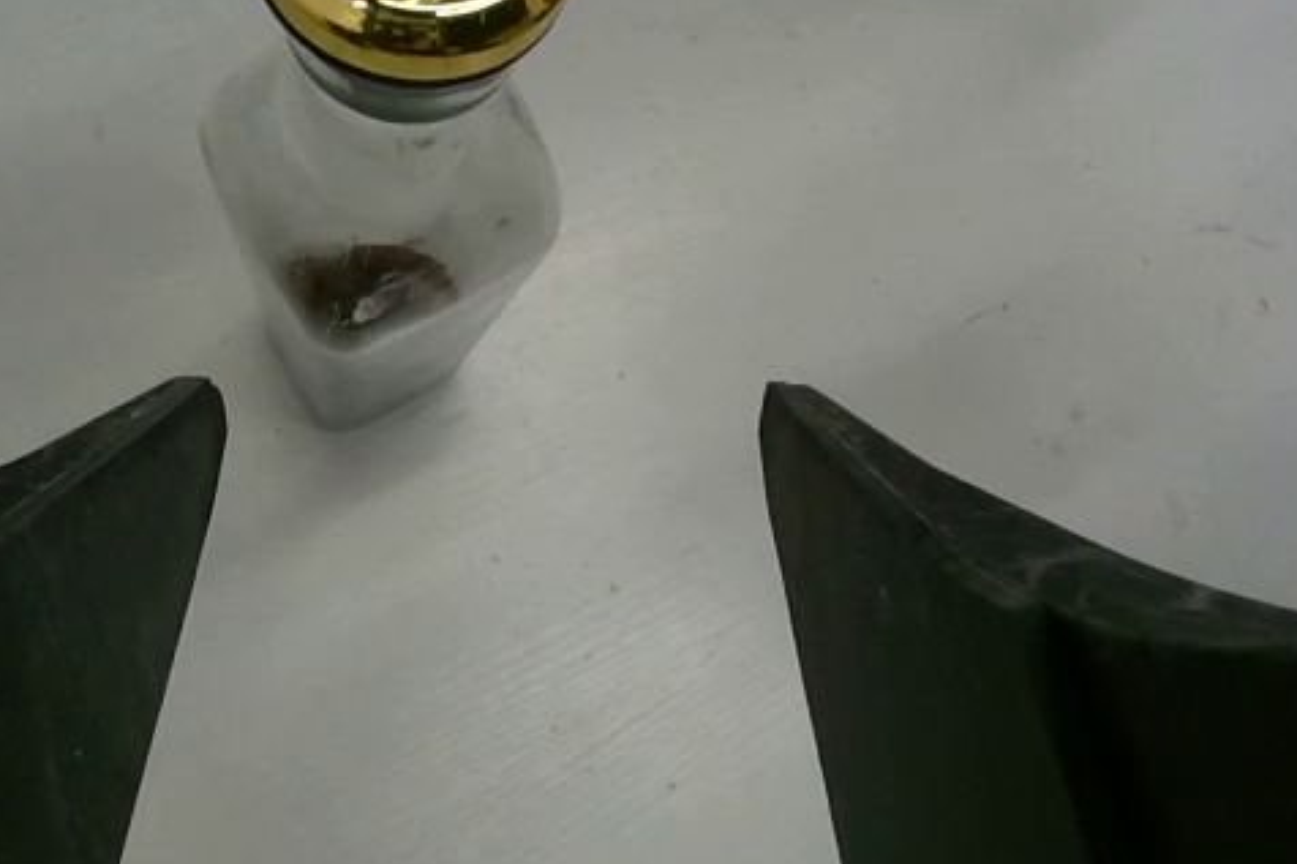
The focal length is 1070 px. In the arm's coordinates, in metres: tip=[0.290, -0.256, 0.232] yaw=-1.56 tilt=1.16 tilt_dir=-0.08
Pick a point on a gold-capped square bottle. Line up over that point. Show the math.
Gold-capped square bottle: at (388, 211)
Where the gripper would land: (385, 507)
Offset right in the image ≈ -0.014 m
Offset up in the image ≈ 0.029 m
Image right, in the arm's axes = (cos(yaw), sin(yaw)) = (cos(-1.56), sin(-1.56)) = (0.011, -1.000)
Image up, in the arm's axes = (-sin(yaw), cos(yaw)) = (1.000, 0.011)
Move = offset right × image right + offset up × image up = -0.014 × (0.011, -1.000) + 0.029 × (1.000, 0.011) = (0.029, 0.014) m
Target = tip + move = (0.290, -0.256) + (0.029, 0.014) = (0.319, -0.242) m
Distance to move = √(0.029² + 0.014²) = 0.032 m
Already lined up (within 0.02 m)? 0.032 ≥ 0.02, so no
